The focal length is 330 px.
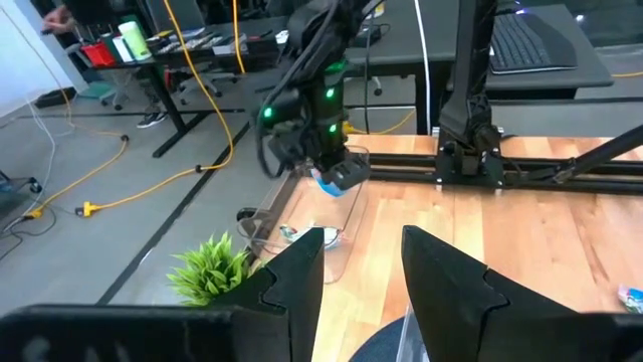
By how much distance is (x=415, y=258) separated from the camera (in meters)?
0.090

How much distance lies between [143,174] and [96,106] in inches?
89.38

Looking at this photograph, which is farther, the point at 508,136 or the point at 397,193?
the point at 508,136

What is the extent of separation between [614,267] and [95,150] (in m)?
3.770

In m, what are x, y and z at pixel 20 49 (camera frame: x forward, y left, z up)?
(3.820, 3.600, 1.591)

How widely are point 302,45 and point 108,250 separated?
212.3 cm

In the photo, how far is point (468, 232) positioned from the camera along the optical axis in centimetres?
56.3

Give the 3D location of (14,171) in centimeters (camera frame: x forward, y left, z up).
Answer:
(302.3, 291.2, 11.8)

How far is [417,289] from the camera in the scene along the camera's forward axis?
8.9cm

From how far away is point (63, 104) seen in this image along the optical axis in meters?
4.392

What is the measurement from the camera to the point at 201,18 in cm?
315.4

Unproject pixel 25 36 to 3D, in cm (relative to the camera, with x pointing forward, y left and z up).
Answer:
(383.7, 355.6, 175.3)

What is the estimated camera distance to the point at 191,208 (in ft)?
7.032

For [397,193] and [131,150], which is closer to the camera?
[397,193]

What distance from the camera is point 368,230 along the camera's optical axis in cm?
60.8

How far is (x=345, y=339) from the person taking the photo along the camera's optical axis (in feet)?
1.509

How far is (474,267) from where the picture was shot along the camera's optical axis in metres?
0.073

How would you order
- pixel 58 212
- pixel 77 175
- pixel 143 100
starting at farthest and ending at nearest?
pixel 143 100 → pixel 77 175 → pixel 58 212

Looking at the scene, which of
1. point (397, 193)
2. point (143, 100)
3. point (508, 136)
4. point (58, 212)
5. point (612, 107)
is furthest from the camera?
point (143, 100)

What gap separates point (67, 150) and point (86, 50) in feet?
4.657

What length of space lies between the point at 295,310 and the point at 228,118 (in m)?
3.274

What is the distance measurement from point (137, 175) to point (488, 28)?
2.777 m

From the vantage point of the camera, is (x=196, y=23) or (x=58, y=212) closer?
(x=58, y=212)
